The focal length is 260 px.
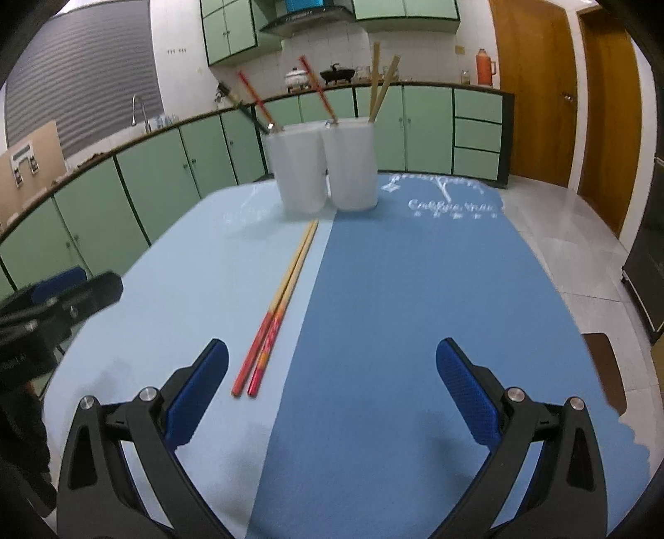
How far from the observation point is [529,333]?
0.159 metres

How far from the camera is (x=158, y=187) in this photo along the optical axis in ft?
4.053

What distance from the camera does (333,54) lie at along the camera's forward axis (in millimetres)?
1750

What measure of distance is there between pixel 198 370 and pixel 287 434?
0.276 feet

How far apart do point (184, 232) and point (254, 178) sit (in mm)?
1967

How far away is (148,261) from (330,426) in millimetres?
371

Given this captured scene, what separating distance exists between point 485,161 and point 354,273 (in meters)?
1.901

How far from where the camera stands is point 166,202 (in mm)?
1315

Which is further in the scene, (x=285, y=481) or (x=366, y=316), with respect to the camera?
(x=366, y=316)

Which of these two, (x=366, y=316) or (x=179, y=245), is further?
(x=179, y=245)

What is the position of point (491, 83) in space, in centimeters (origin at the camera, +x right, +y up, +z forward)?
(119.1, 141.6, 122.3)

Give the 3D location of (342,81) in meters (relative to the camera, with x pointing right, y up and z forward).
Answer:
(0.086, 1.631, 1.736)

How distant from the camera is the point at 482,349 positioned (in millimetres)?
160

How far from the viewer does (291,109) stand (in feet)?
5.887

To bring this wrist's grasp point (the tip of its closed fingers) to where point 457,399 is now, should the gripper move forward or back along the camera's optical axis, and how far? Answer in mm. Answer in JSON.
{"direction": "back", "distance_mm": 45}

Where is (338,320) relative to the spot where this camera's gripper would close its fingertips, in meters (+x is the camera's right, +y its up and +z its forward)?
(0.003, -0.003, 0.074)

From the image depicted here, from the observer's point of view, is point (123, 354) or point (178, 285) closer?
point (123, 354)

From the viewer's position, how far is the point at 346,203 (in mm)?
350

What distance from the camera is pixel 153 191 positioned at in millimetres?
1209

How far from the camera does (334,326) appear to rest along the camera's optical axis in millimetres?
198

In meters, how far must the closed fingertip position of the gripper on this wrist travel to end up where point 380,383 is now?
0.055

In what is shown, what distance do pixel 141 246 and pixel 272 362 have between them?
5.016 feet

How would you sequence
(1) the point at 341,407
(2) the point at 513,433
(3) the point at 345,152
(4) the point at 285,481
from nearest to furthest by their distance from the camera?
1. (2) the point at 513,433
2. (4) the point at 285,481
3. (1) the point at 341,407
4. (3) the point at 345,152

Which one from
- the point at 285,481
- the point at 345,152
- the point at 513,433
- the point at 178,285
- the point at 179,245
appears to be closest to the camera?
the point at 513,433

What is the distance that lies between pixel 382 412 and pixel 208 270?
0.818 ft

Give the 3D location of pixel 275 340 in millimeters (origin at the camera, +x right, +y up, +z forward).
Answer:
(-45, -54, 193)

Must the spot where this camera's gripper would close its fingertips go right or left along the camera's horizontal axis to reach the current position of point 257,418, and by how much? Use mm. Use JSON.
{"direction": "left", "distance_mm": 51}
